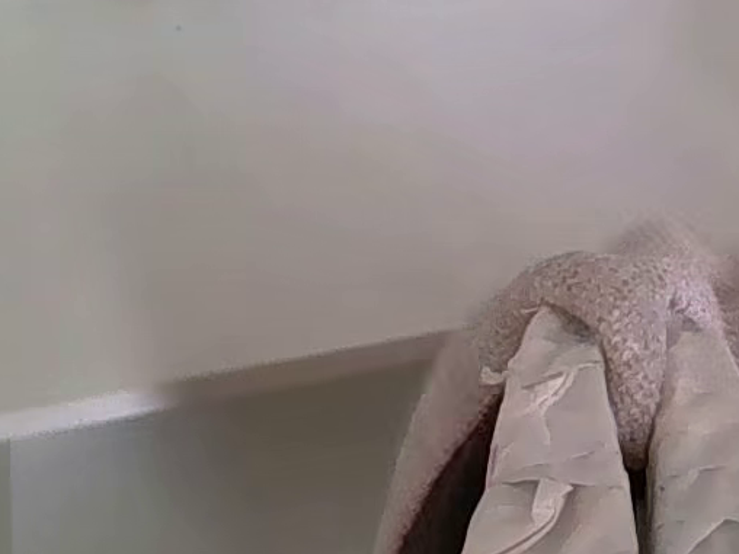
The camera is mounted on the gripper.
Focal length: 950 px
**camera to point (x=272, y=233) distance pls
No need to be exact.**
525 mm

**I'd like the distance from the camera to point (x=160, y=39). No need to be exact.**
706 mm

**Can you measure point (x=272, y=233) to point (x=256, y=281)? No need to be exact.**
41 mm

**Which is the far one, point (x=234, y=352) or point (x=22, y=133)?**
point (x=22, y=133)

